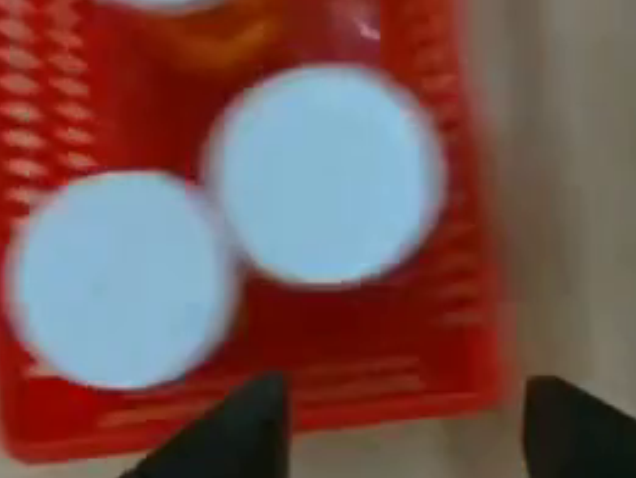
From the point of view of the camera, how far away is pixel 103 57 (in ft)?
0.771

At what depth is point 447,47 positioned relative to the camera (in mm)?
175

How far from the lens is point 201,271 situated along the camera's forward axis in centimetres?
16.1

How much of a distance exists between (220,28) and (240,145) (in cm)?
4.3

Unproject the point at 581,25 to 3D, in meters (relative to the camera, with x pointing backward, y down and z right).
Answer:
(-0.232, -0.062, 0.077)

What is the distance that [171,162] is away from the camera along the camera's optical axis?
0.758 feet

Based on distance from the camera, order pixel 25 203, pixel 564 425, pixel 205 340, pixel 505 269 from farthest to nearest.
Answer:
1. pixel 505 269
2. pixel 25 203
3. pixel 205 340
4. pixel 564 425

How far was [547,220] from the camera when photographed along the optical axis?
22.5cm

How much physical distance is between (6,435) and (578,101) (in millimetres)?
175

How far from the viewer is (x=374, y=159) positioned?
16.1 cm

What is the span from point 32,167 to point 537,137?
0.137m

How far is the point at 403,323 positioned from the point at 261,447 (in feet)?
0.447

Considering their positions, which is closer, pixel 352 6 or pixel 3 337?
pixel 3 337

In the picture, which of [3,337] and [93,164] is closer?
[3,337]

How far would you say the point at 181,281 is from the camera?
16.1 centimetres

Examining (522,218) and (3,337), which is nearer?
(3,337)

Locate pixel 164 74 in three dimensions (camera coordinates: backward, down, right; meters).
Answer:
(-0.234, -0.048, -0.044)

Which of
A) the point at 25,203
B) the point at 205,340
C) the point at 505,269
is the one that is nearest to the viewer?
the point at 205,340

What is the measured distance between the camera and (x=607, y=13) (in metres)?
0.232

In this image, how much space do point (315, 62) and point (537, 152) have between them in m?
0.069

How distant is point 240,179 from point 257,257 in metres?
0.016

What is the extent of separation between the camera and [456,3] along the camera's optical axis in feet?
0.574

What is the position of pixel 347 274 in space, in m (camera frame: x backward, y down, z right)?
(-0.158, 0.007, 0.006)
